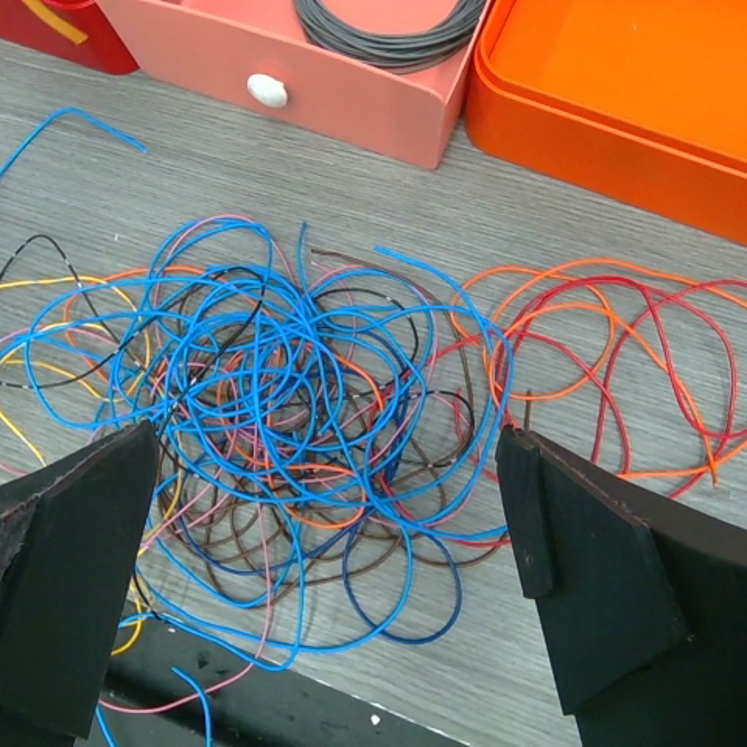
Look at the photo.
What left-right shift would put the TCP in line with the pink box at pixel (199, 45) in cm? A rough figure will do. 7cm left
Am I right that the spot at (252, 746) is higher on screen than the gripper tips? no
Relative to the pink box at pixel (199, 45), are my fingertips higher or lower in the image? lower
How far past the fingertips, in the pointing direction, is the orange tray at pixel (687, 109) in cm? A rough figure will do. 23cm
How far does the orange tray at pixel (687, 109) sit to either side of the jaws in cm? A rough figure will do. 18cm right
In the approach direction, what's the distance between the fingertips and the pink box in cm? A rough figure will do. 24cm
